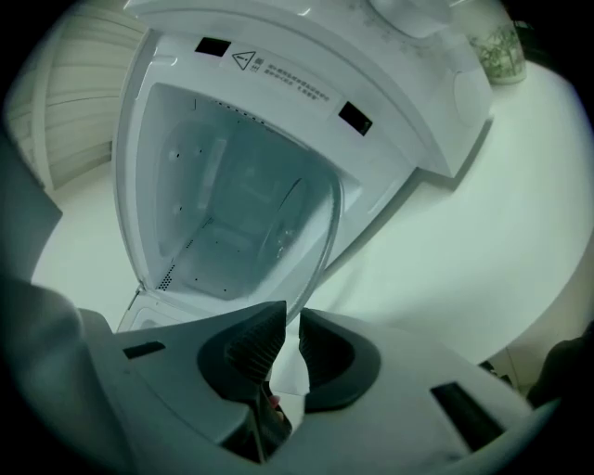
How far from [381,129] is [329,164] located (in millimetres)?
46

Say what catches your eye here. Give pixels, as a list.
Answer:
- clear glass turntable plate (299,232)

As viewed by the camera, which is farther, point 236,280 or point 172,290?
point 236,280

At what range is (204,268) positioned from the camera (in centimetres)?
25.8

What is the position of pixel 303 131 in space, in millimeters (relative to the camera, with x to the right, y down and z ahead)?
(4, -64, 74)

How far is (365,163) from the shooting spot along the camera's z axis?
89 millimetres

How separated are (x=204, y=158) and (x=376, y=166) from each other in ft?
0.890

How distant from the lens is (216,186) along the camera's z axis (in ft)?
0.944

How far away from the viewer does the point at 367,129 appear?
0.074m

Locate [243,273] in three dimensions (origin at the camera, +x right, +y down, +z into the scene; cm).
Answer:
(-12.5, 8.8, 30.9)

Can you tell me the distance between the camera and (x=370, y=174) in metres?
0.094

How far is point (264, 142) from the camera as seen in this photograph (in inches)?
9.68

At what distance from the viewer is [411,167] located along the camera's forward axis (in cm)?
9.1

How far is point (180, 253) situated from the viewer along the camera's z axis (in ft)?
0.761

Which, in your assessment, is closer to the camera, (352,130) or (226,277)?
(352,130)

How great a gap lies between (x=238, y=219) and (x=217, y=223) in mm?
59

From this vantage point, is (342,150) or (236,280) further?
(236,280)
